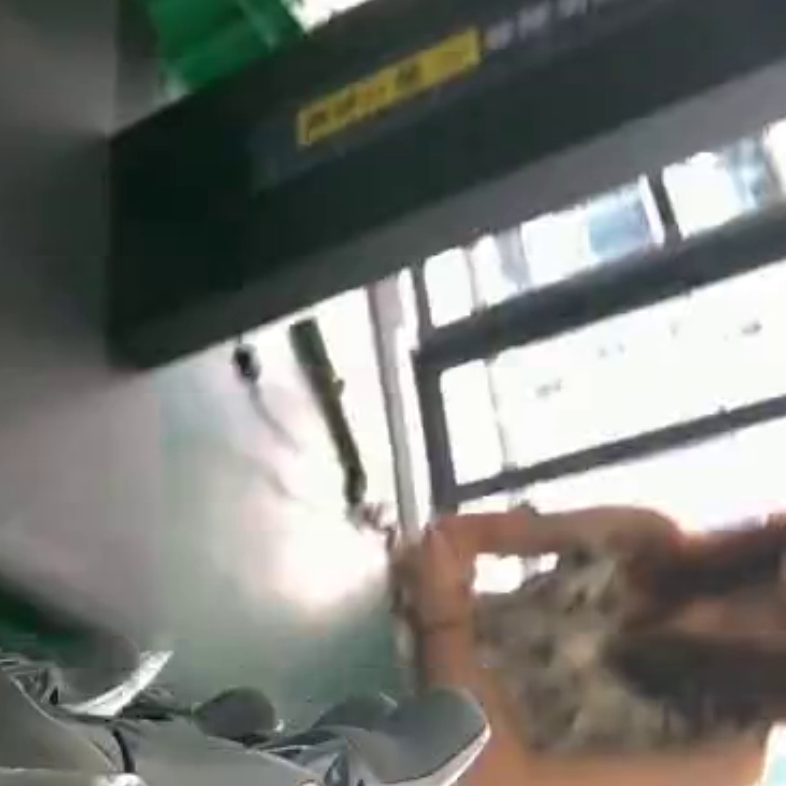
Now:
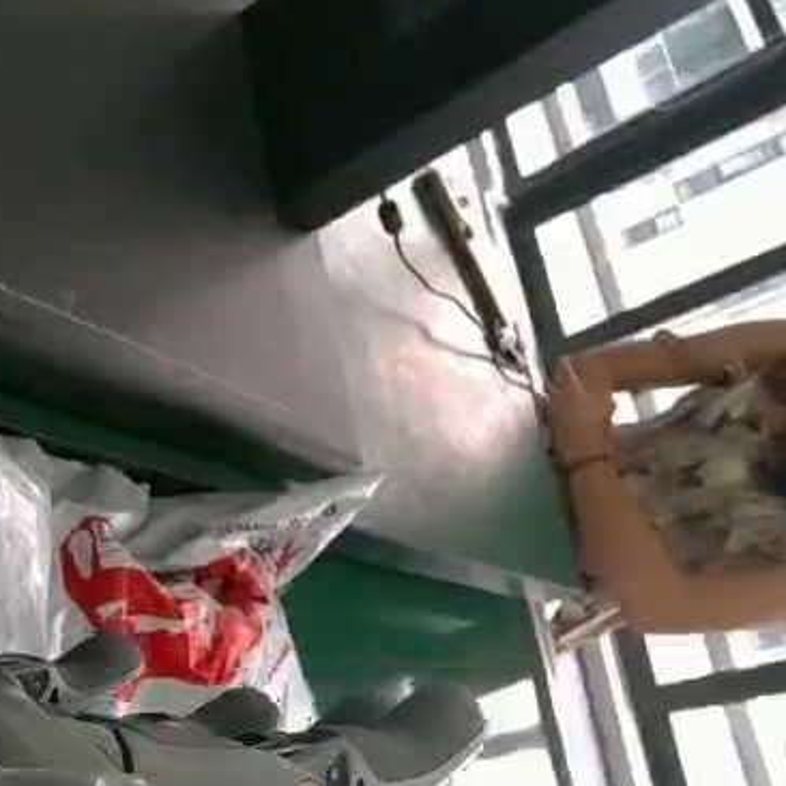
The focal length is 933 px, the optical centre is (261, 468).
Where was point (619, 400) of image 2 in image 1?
[482, 566]
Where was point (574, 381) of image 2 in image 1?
[438, 541]
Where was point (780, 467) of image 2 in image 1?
[630, 653]
